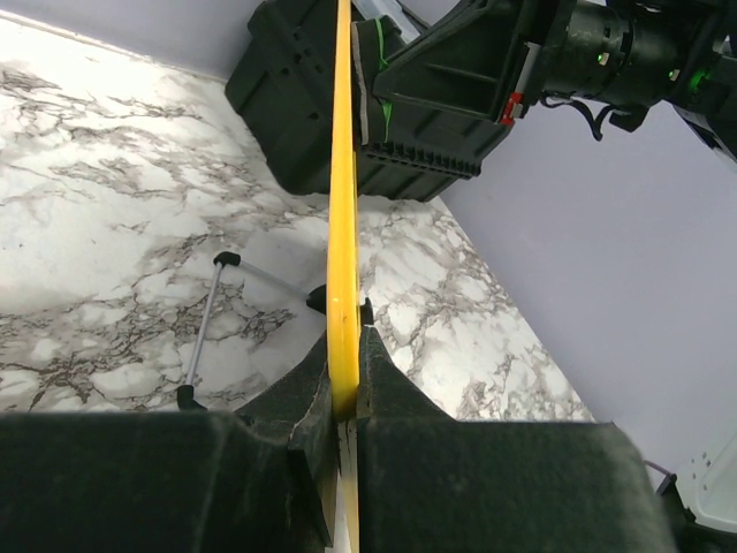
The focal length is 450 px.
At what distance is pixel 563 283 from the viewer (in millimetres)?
841

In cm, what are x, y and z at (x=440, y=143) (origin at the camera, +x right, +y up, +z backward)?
(9.5, 19.1, -61.9)

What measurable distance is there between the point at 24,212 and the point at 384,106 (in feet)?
0.810

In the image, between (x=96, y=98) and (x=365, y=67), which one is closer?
(x=365, y=67)

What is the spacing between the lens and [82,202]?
32.9 cm

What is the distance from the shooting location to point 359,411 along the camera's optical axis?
83mm

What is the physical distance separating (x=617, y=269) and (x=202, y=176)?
69.9cm

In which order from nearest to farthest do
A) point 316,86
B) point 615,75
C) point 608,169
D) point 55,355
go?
point 55,355
point 615,75
point 316,86
point 608,169

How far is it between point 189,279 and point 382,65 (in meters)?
0.217

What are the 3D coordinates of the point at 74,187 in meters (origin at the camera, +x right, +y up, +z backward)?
(-0.221, 0.071, -0.332)

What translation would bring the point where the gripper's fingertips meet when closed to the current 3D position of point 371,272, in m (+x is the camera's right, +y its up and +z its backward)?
(0.006, 0.031, -0.413)

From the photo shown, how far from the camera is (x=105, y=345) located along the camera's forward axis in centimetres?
28.3

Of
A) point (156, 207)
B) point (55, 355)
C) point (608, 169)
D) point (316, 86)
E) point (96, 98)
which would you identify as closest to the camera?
point (55, 355)

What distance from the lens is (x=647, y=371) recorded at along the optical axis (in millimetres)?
792

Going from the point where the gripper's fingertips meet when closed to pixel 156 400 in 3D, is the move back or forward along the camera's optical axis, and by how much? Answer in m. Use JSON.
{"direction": "forward", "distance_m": 0.137}

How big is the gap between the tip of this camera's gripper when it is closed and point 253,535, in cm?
10.2

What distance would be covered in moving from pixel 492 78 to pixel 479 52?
18 mm

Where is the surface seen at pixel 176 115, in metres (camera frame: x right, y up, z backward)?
(-0.203, 0.173, -0.467)

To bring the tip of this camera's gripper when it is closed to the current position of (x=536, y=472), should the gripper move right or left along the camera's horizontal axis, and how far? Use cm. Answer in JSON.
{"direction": "right", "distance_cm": 1.8}

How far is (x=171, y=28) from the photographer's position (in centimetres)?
49.3

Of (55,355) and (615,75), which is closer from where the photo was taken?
(55,355)

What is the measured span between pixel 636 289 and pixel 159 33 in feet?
2.643

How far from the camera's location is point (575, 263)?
0.824 metres

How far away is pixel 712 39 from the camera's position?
274 mm

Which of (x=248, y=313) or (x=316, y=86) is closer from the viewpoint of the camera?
(x=248, y=313)

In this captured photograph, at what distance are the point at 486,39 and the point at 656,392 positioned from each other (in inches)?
29.82

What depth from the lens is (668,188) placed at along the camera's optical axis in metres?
0.733
